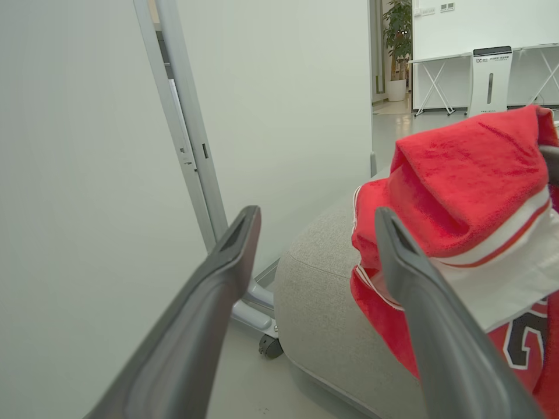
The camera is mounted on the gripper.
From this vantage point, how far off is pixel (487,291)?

152 mm.

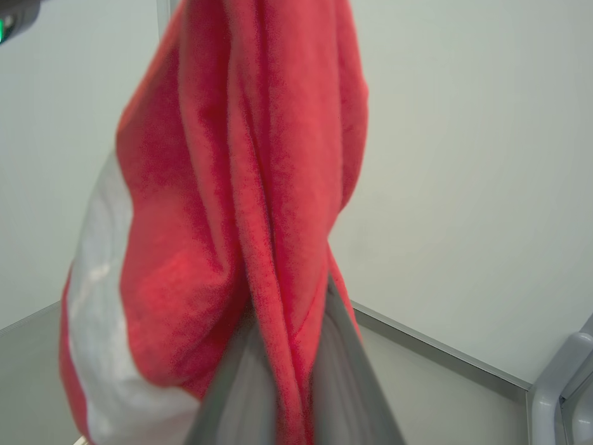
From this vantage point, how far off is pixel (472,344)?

665 mm.

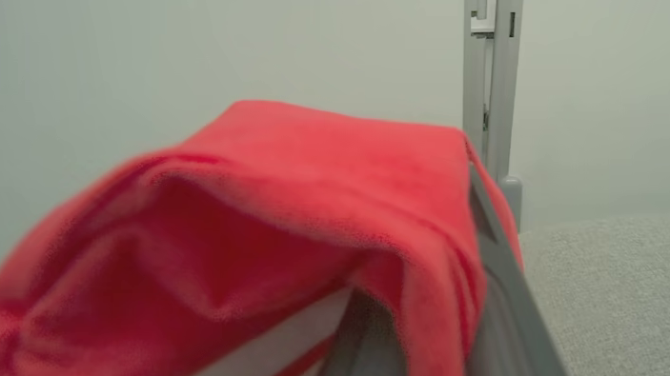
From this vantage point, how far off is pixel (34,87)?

699 mm.

